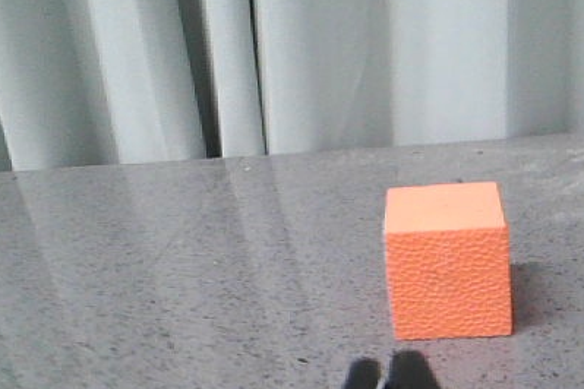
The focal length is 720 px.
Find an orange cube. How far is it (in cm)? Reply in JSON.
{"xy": [445, 230], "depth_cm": 33.9}
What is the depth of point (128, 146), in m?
0.714
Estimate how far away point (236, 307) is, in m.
0.413
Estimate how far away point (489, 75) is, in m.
0.656
